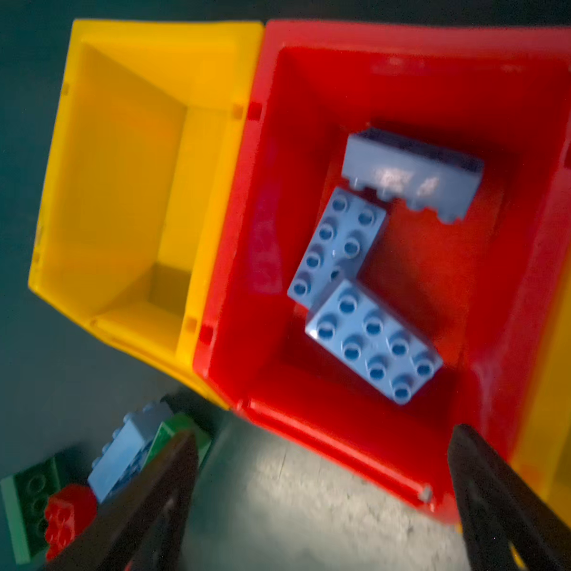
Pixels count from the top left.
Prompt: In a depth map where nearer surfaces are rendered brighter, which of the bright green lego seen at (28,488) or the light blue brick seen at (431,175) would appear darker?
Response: the bright green lego

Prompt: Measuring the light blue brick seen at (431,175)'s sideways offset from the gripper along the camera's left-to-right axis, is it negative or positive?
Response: positive

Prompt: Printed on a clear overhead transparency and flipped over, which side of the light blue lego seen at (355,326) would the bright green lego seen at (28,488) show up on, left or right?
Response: right

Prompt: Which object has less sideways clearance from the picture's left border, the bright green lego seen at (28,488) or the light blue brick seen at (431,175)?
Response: the bright green lego

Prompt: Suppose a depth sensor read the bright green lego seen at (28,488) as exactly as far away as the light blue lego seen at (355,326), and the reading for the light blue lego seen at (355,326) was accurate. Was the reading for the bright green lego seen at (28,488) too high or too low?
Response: too low

